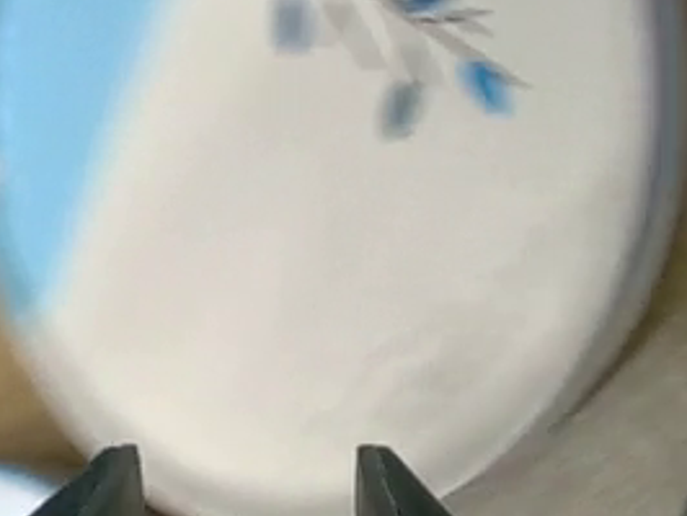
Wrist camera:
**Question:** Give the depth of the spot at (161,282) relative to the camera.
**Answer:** 278 mm

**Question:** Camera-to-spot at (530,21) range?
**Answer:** 210 mm

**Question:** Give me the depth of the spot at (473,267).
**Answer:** 222 mm

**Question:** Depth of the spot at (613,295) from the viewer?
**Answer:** 211 mm

